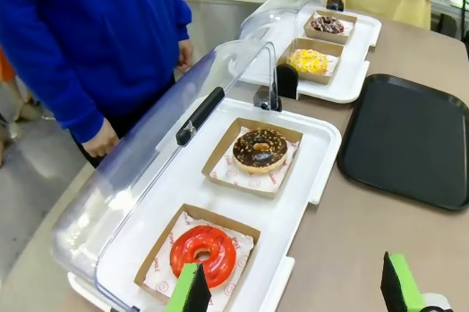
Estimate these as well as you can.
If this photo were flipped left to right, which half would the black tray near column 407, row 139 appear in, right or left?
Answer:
left
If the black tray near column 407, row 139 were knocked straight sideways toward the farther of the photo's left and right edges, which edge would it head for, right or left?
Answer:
left
